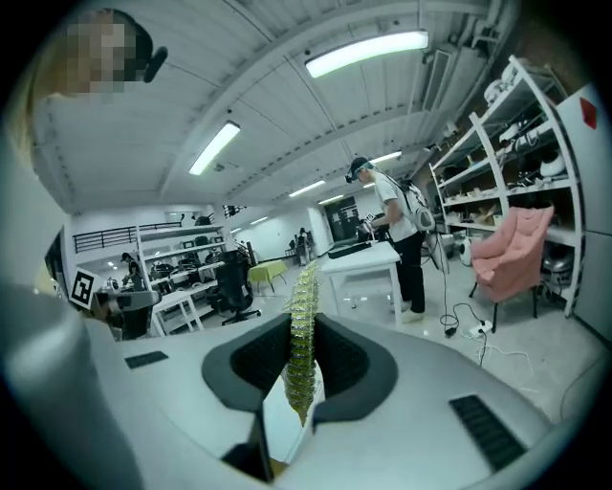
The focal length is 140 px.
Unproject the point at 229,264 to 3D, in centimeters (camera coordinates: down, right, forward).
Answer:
(28.6, -106.1, 194.3)

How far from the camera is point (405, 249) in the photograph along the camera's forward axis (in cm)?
122.5

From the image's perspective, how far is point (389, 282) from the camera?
105.2cm

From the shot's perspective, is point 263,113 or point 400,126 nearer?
point 263,113

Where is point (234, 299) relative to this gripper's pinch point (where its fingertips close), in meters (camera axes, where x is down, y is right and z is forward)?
(0.738, -0.990, 1.830)

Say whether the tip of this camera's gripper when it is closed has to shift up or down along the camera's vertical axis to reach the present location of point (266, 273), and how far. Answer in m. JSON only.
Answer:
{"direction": "down", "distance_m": 0.658}

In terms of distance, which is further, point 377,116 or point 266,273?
point 266,273

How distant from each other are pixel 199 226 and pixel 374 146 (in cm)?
507.1

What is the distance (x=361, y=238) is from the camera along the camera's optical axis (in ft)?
10.570

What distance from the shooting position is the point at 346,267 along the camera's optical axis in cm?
109.9

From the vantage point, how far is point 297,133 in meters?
2.489

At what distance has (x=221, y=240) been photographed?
3.682 meters

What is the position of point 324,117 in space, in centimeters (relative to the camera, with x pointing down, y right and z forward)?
(-231.6, 38.3, 215.2)

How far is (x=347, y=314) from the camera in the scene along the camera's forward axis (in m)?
1.856

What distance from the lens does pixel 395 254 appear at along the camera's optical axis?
39.70 inches

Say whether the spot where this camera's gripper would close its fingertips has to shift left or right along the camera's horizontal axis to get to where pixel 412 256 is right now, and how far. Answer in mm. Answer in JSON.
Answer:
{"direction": "right", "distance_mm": 1056}

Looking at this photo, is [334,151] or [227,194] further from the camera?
[227,194]

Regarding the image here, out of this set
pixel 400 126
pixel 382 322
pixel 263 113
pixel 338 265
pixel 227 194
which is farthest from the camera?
pixel 227 194

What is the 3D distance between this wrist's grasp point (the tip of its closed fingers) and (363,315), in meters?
1.981

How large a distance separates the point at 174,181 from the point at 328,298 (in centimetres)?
419.2

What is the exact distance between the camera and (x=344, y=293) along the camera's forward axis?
120.3cm

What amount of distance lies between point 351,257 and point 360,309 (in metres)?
1.014

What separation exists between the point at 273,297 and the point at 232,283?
5.050 ft

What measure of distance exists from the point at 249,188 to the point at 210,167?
1.394 m

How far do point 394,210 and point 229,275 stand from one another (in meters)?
2.154

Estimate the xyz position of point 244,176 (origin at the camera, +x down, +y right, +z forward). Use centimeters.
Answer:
(-185.5, -161.6, 362.5)

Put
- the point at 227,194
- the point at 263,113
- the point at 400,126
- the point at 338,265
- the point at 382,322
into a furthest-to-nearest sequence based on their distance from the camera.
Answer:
1. the point at 227,194
2. the point at 400,126
3. the point at 263,113
4. the point at 382,322
5. the point at 338,265
